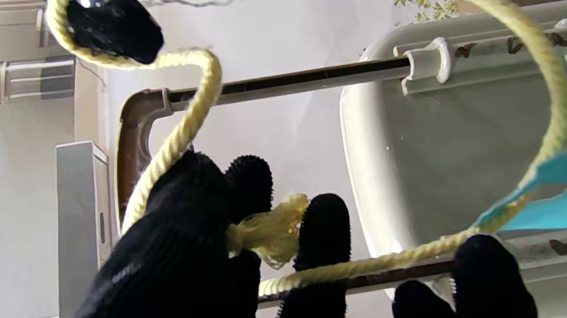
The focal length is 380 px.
- please estimate depth for the spot at (176,248)
- about 6.5 cm
- please estimate depth for the spot at (309,14)
- about 50.4 cm
- please estimate depth for the spot at (13,218)
- about 43.1 cm
- please estimate depth for the spot at (408,119)
- about 21.0 cm
- please estimate depth for the spot at (431,230)
- about 19.3 cm
- please estimate depth for the spot at (55,200)
- about 43.8 cm
- How distant is the spot at (13,218) from the spot at (408,119)?
- about 44.9 cm
- distance from camera to the spot at (378,134)?
- about 21.3 cm
